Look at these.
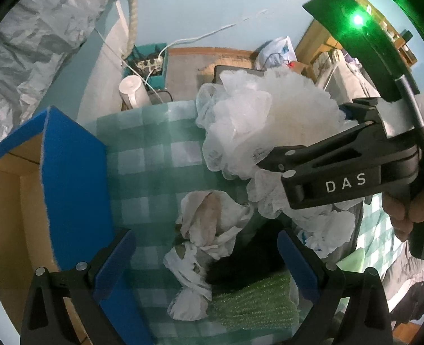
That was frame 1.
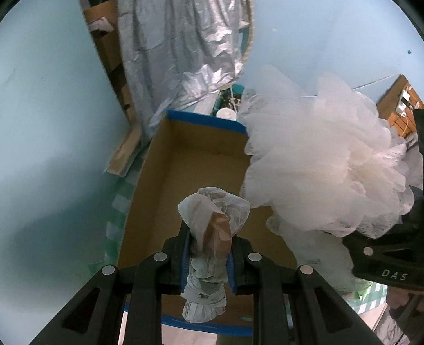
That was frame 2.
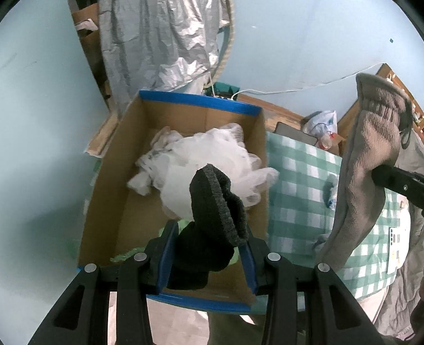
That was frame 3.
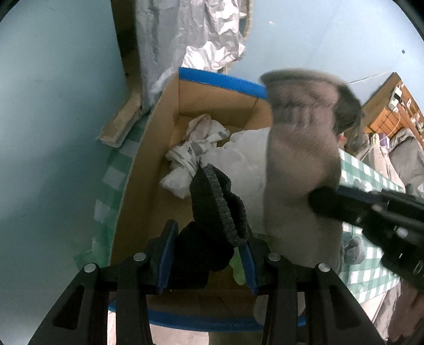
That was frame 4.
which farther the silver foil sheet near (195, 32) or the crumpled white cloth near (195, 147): The silver foil sheet
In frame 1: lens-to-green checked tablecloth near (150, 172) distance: 19.3 cm
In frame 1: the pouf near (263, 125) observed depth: 12.3 cm
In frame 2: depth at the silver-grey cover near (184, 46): 31.6 cm
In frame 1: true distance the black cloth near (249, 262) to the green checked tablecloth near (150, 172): 14.6 cm
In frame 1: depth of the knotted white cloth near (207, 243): 15.1 cm
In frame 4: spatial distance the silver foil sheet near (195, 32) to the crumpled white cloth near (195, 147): 30.4 cm
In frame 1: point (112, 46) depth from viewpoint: 62.7 cm
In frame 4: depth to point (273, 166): 9.2 cm
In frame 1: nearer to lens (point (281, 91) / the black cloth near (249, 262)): Point (281, 91)
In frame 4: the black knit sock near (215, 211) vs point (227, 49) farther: Point (227, 49)
